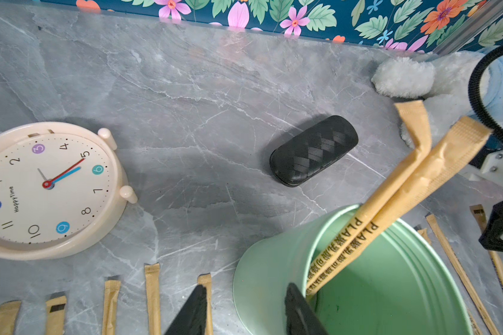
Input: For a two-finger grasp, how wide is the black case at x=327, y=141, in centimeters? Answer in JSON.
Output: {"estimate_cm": 5.7}
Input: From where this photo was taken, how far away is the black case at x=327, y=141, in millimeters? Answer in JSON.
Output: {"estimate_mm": 289}
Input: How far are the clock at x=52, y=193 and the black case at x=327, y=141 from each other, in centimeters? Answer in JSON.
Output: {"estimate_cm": 32.2}
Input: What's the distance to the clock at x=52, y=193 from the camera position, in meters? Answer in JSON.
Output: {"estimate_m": 0.190}
